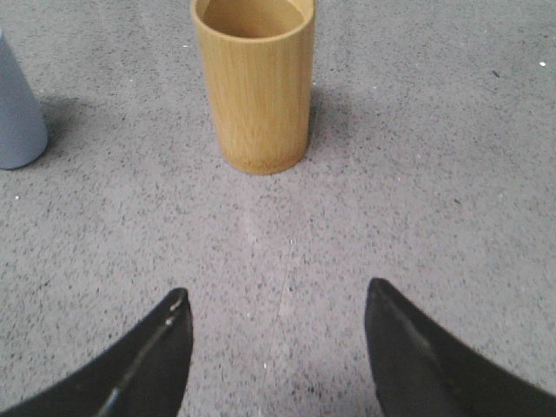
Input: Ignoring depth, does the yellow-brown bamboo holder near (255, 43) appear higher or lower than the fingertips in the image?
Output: The yellow-brown bamboo holder near (255, 43) is higher in the image.
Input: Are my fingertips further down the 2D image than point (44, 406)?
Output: No.
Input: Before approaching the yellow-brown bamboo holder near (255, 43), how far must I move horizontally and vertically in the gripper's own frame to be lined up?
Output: The in-plane displacement from the gripper axis to the yellow-brown bamboo holder near (255, 43) amounts to 1.6 cm to the left and 6.8 cm up.
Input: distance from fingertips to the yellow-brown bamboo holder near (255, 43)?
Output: Distance from the claw tips to the yellow-brown bamboo holder near (255, 43) is estimated at 18.5 cm.
